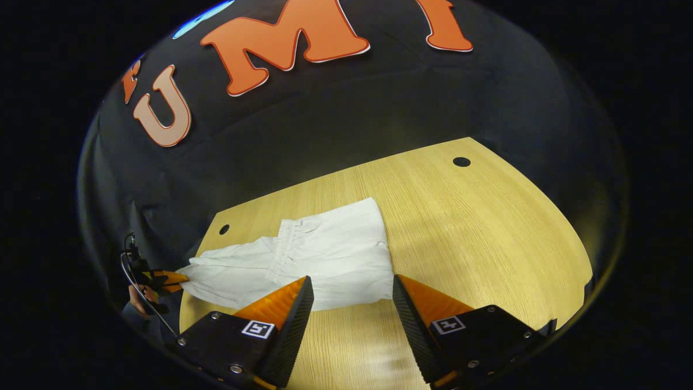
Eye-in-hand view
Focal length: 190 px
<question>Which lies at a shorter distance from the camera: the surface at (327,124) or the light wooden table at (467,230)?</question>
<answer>light wooden table at (467,230)</answer>
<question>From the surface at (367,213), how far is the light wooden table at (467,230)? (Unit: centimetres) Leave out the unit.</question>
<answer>21.6</answer>
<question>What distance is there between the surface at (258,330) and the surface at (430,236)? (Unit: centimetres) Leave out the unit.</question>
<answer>34.5</answer>
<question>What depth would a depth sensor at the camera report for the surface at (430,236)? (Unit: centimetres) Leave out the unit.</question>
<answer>33.2</answer>
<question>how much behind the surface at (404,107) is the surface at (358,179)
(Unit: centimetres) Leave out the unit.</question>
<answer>12.5</answer>
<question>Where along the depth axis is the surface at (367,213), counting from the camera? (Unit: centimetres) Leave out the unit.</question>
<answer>38.9</answer>
